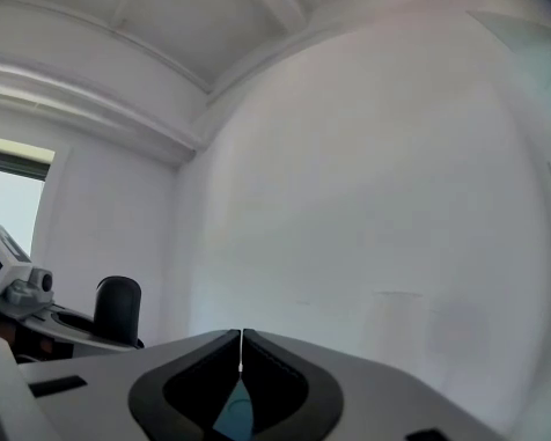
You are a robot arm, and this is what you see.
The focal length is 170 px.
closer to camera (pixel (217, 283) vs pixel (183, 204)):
Pixel (217, 283).
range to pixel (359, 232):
58.7 centimeters.
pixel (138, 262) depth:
115.1 centimeters.
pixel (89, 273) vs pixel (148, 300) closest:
Pixel (89, 273).
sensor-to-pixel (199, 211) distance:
113.6 centimeters.
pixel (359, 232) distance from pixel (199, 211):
98.2 centimeters.
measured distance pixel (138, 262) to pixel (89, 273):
40.6 centimeters.
